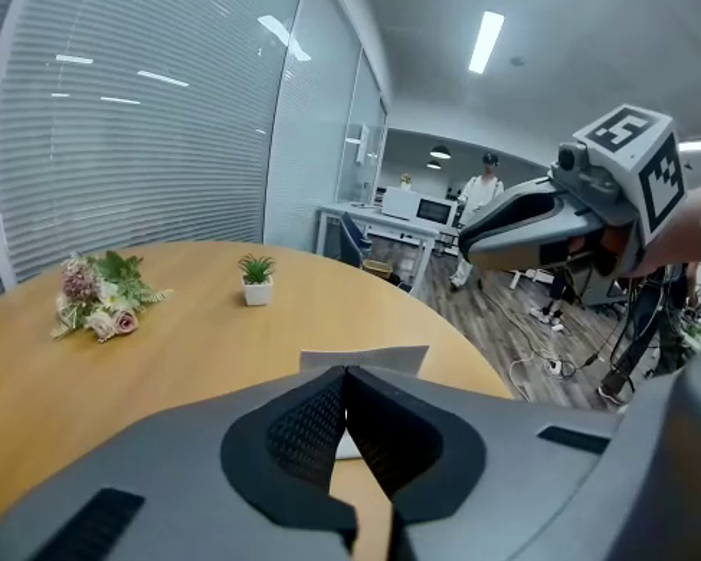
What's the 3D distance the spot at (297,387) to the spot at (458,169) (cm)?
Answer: 524.2cm
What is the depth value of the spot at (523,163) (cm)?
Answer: 352.3cm
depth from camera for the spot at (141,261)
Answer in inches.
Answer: 16.5in
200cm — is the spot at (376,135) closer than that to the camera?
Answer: no
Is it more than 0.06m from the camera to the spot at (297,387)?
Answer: yes
